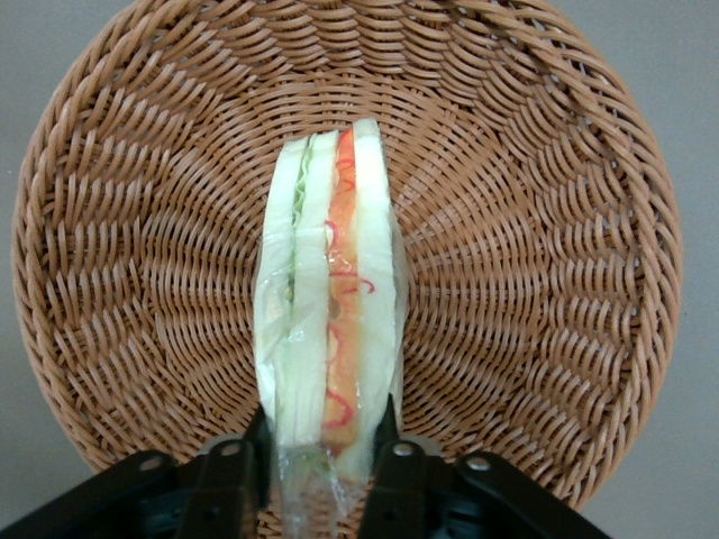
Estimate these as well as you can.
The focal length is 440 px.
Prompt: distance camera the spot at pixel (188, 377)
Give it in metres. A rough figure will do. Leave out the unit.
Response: 0.25

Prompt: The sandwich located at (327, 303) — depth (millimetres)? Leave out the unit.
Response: 147

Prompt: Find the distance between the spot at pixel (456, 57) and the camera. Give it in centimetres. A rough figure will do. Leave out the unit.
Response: 19

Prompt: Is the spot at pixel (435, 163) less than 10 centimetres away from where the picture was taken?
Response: No.

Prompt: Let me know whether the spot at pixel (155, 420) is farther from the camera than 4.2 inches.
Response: Yes.

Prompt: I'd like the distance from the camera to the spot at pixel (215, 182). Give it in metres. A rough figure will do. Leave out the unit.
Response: 0.23

